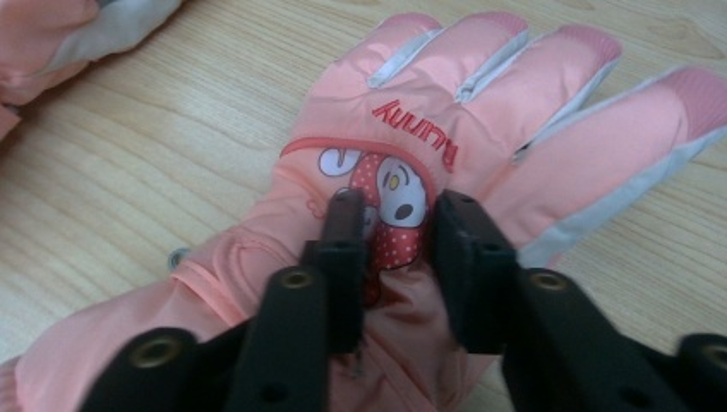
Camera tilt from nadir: 22°
